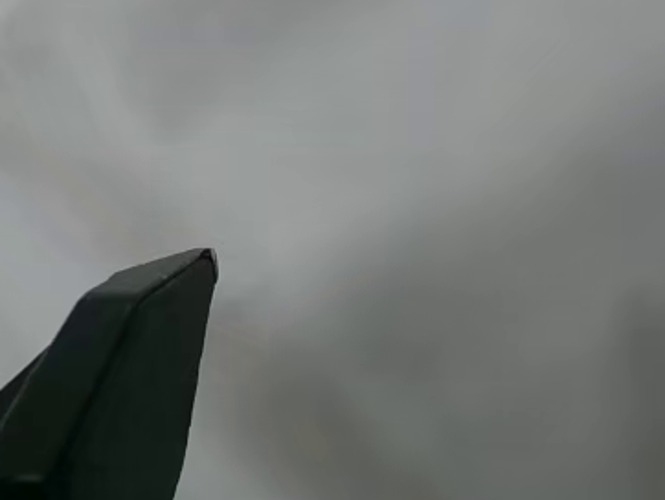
Given the point at (375, 460) and the point at (151, 10), return the one farther from the camera.
The farther one is the point at (151, 10).
Less than 0.3 metres between the lens and the point at (313, 285)?
yes
What distance separates the point at (428, 232) from the camera, in metres?
It's about 0.129 metres away.
What distance separates the point at (15, 272) from the camera, in metres?
0.137 metres from the camera.
